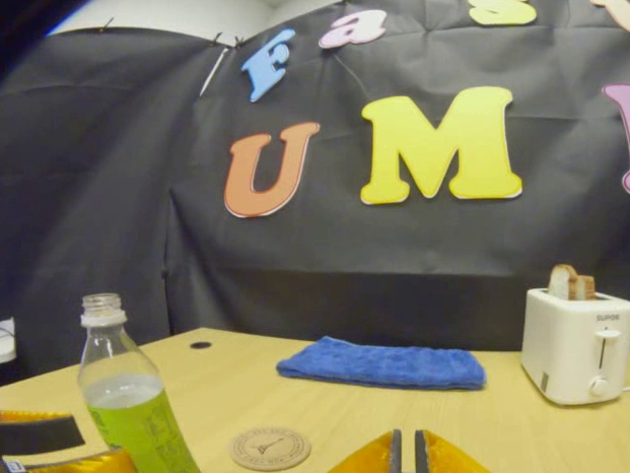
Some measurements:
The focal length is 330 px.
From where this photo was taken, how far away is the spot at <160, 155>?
Depth: 1168 millimeters.
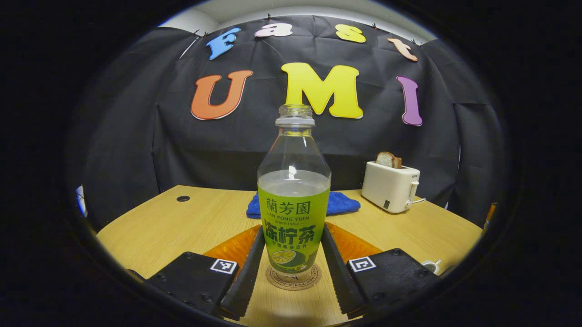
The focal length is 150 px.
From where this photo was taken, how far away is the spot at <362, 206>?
Depth: 415 millimeters.
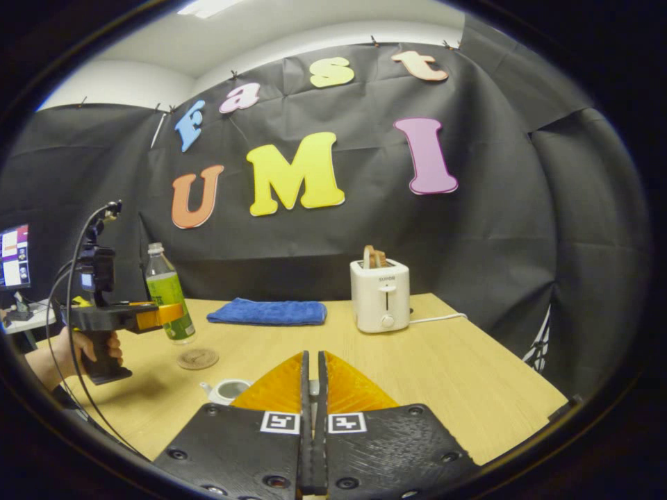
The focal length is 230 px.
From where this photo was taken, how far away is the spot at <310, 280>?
Depth: 717 millimeters.
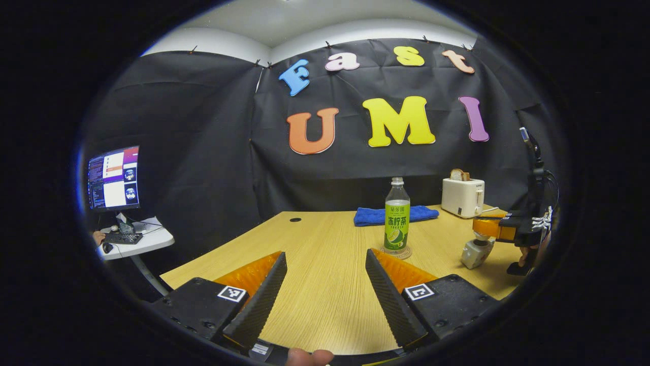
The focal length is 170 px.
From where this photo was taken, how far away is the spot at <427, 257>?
Depth: 277 millimeters.
